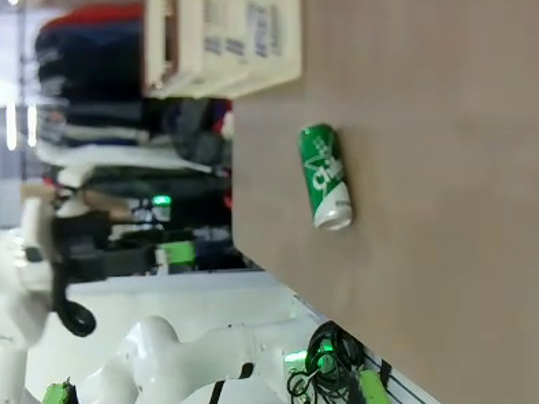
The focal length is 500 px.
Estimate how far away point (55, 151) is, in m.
1.826
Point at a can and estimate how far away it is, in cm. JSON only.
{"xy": [324, 175], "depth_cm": 61.9}
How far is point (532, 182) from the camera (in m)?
0.332
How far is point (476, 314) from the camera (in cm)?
40.0
